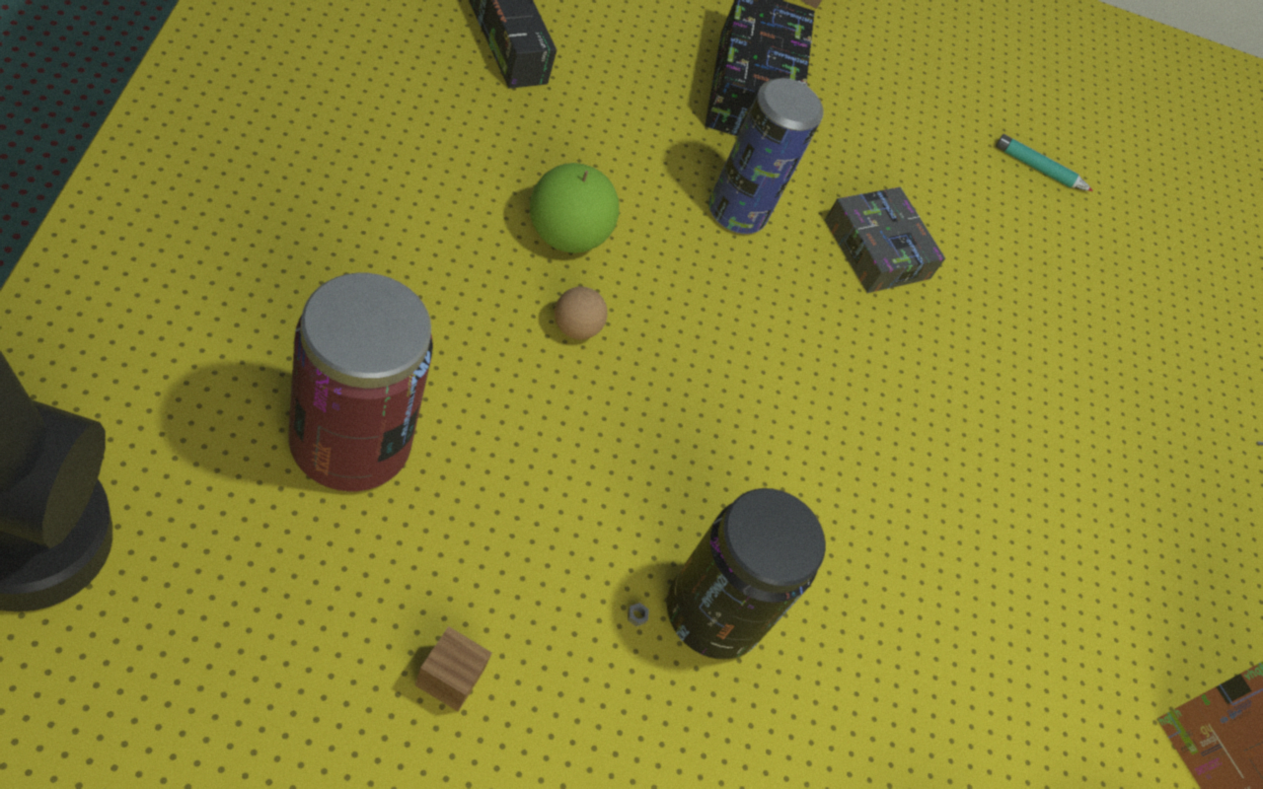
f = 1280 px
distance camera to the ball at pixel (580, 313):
0.938 metres.
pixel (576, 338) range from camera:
0.955 metres.
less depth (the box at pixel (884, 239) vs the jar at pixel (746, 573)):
The jar.
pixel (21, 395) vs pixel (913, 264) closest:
Pixel (21, 395).
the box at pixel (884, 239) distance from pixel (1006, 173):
0.207 metres.
